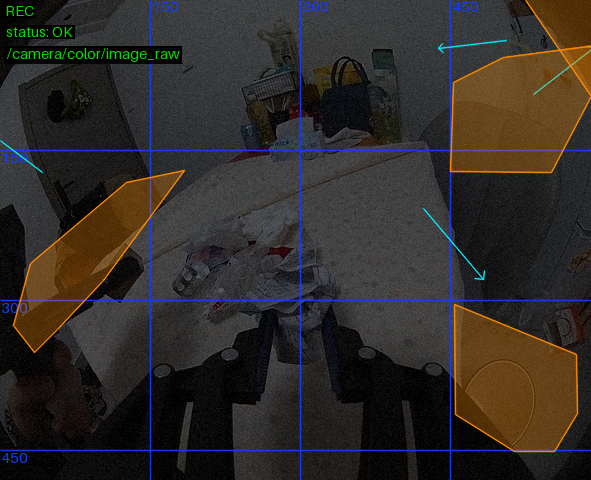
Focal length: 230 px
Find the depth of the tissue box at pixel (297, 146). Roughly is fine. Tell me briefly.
Maybe 53 cm.

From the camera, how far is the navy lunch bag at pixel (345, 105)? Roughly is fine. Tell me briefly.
Somewhere near 61 cm.

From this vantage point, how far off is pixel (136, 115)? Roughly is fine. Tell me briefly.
120 cm or so.

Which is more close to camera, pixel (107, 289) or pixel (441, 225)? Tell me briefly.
That would be pixel (107, 289).

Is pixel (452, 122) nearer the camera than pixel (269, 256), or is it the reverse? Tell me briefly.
Pixel (269, 256) sits closer.

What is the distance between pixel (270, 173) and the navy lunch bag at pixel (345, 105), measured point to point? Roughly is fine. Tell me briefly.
Roughly 37 cm in a straight line.

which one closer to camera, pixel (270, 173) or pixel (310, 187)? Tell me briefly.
I'd say pixel (310, 187).

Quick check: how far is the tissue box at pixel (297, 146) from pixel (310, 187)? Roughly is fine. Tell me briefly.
Estimated: 18 cm.

